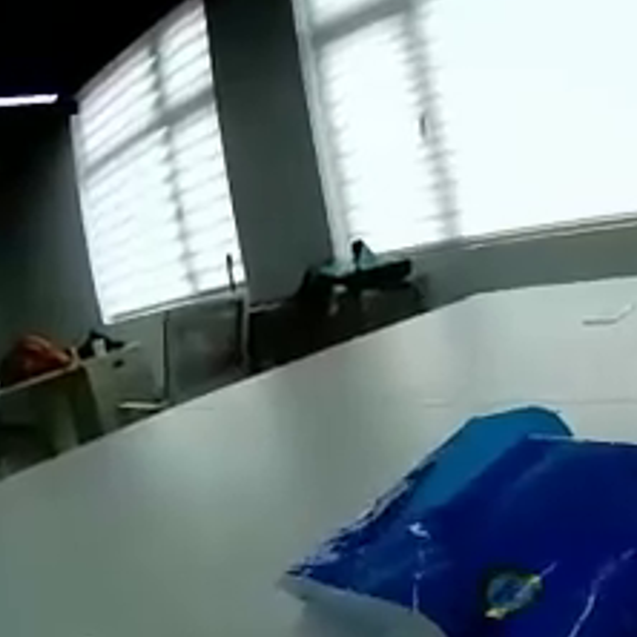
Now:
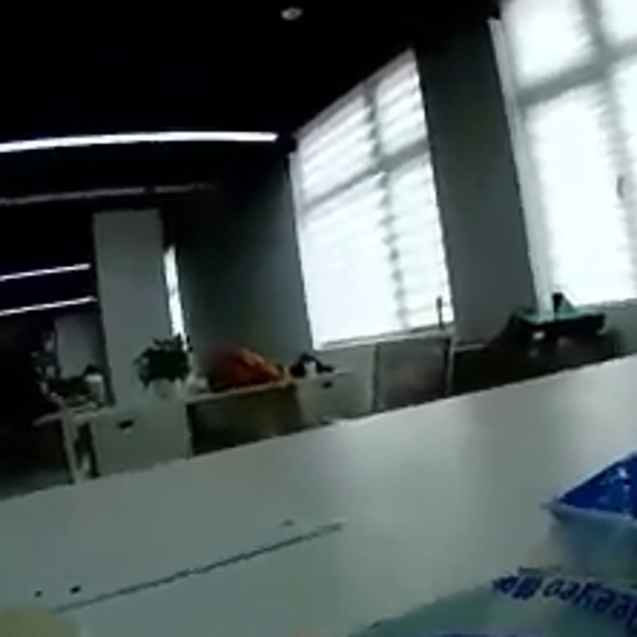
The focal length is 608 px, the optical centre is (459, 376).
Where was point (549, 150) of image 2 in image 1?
[345, 90]
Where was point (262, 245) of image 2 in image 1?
[46, 218]
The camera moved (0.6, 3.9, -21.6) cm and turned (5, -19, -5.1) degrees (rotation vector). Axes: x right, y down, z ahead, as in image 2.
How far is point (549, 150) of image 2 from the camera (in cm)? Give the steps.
Match in image 1: (345, 90)
Lens distortion: too large to triangulate
Depth: about 290.8 cm
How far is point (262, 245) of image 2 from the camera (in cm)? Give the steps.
Match in image 1: (46, 218)
Lens distortion: too large to triangulate
Depth: about 495.6 cm
